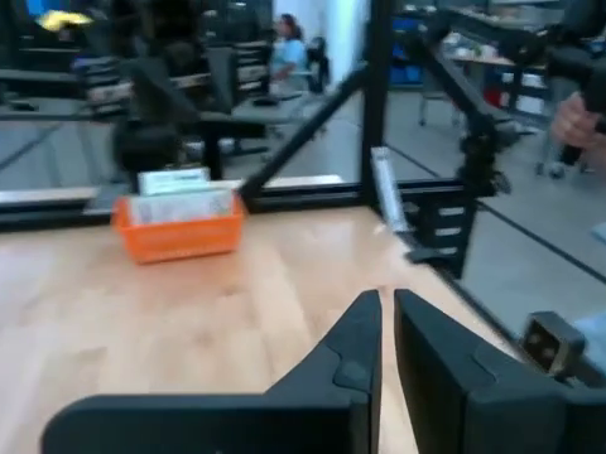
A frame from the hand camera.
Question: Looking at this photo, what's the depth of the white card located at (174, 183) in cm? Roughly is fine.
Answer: 58 centimetres

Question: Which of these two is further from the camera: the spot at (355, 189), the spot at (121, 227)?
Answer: the spot at (355, 189)

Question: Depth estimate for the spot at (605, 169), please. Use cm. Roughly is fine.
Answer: 50 centimetres

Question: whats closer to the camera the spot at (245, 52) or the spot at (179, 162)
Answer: the spot at (245, 52)

